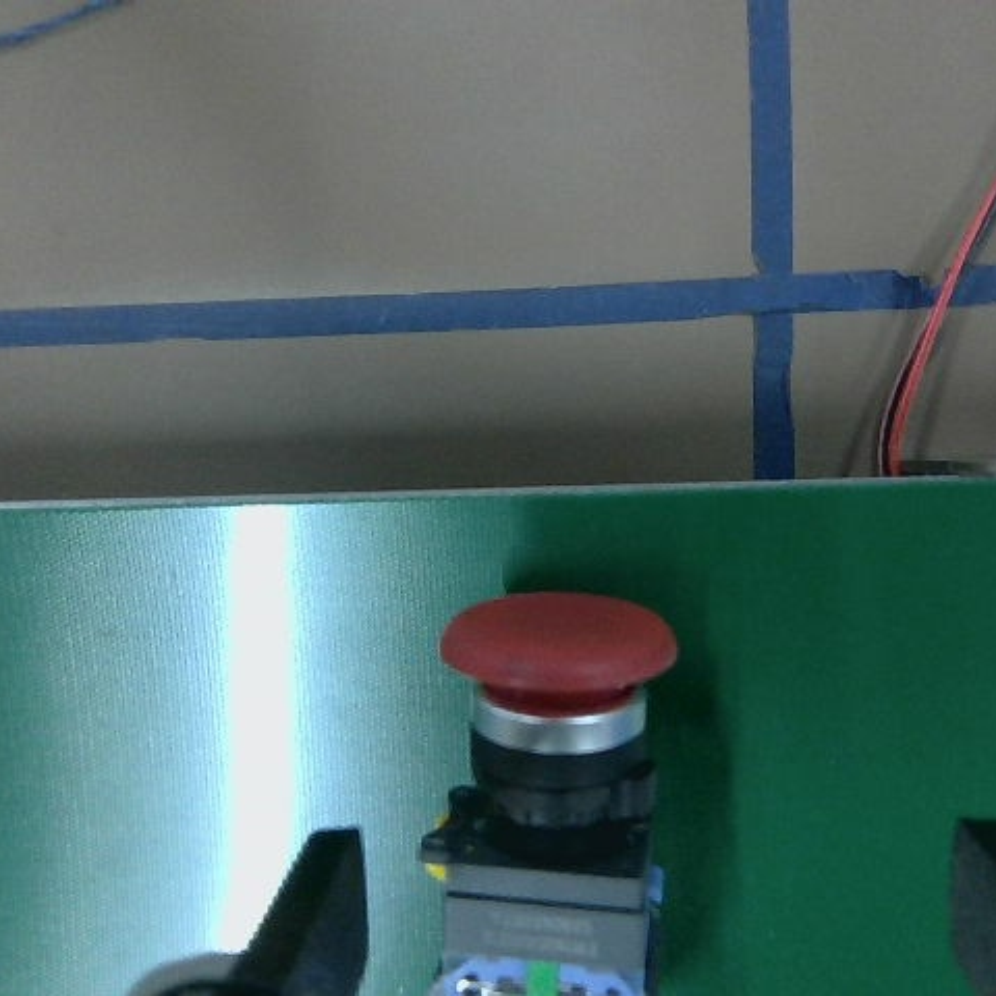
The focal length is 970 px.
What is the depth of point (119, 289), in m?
0.262
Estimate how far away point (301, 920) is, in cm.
11.8
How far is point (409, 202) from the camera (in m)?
0.253
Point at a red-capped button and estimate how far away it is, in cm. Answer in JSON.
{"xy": [546, 652], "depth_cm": 15.9}
